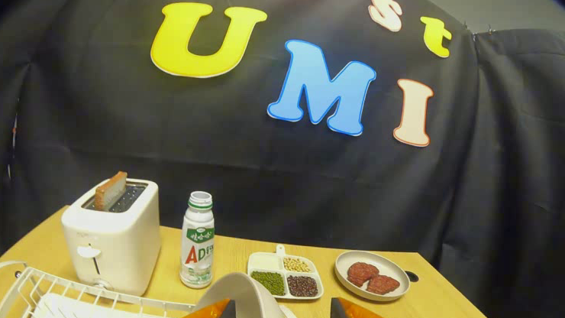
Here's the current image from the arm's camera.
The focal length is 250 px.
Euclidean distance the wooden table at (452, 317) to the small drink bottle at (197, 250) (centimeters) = 59
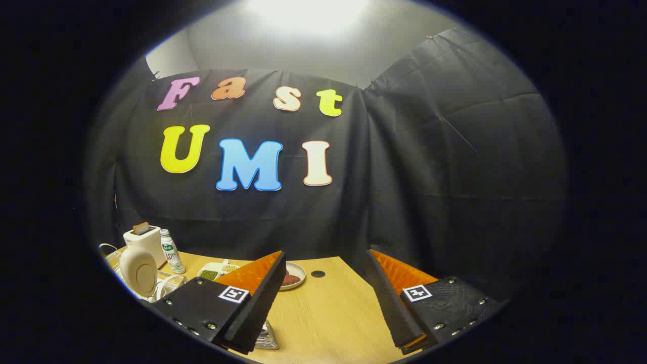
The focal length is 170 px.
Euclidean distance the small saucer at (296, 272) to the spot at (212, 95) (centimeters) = 115
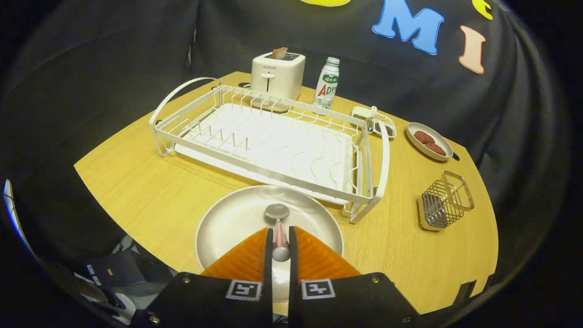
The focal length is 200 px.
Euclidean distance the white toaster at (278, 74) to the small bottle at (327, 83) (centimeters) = 14
